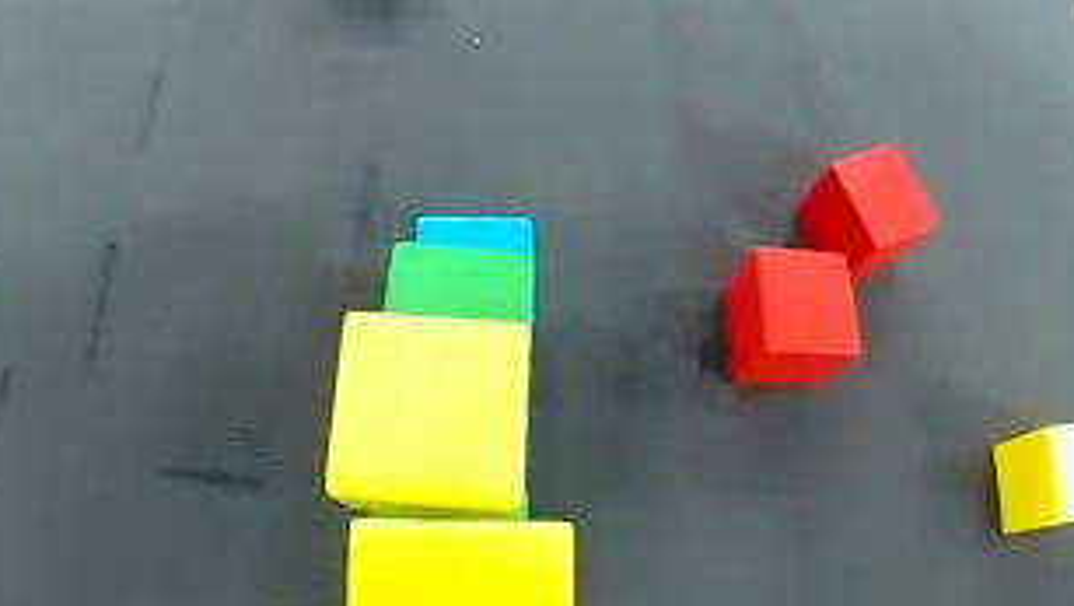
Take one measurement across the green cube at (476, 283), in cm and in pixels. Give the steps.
Physical size ≈ 3.0 cm
Edges: (391, 276), (534, 288)
Size in pixels = √((534 − 391)² + (288 − 276)²) = 144 px
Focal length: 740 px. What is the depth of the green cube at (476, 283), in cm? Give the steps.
Depth = focal length × physical size ÷ size in pixels = 740 × 3.0 ÷ 144 = 15.4 cm
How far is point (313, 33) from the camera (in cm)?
24.8
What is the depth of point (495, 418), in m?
0.113
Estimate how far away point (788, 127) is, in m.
0.235
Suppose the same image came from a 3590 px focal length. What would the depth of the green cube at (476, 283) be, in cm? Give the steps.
Depth = focal length × physical size ÷ size in pixels = 3590 × 3.0 ÷ 144 = 74.8 cm
